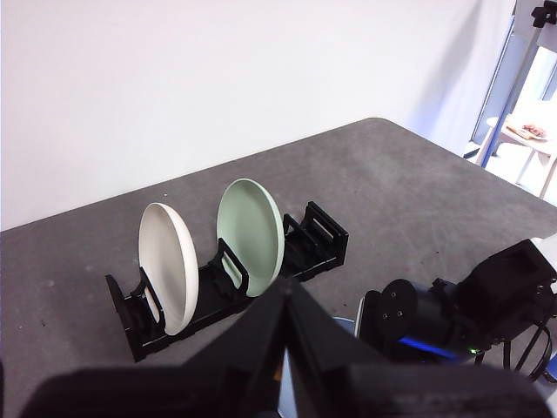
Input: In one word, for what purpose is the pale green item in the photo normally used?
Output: Serving
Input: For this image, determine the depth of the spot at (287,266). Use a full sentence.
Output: The distance from the camera to the spot at (287,266) is 73.1 centimetres.
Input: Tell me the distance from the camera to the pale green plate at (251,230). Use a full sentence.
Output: In camera coordinates, the pale green plate at (251,230) has a depth of 68.4 centimetres.
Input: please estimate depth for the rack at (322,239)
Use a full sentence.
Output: The distance from the camera to the rack at (322,239) is 76.6 centimetres.
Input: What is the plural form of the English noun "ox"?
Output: Oxen
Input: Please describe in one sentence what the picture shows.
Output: The picture shows a cream-white plate and a pale green plate standing upright in a black rack on a dark grey surface, with blurred dark gripper parts in the foreground and black robotic equipment to the right.
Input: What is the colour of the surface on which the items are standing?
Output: Dark grey
